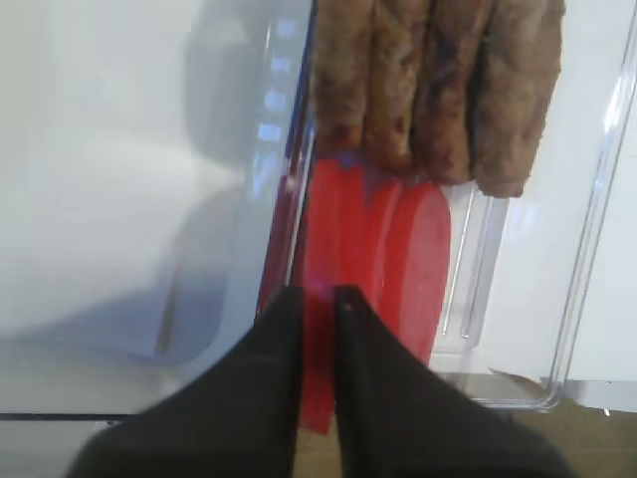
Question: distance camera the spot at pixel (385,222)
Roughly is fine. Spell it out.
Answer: One hundred seventy-four millimetres.

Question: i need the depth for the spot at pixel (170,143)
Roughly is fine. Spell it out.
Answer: One hundred eighty-seven millimetres.

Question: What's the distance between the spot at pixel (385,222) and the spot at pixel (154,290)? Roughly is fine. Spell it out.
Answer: Ninety-five millimetres.

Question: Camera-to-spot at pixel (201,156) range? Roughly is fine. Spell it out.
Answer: One hundred ninety-one millimetres.

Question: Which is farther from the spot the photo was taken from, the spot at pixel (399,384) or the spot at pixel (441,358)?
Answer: The spot at pixel (441,358).

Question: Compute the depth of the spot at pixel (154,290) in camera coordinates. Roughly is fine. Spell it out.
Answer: One hundred ninety-three millimetres.

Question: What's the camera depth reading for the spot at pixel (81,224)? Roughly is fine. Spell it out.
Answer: One hundred eighty millimetres.

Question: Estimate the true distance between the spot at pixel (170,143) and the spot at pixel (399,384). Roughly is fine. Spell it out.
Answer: One hundred forty-four millimetres.

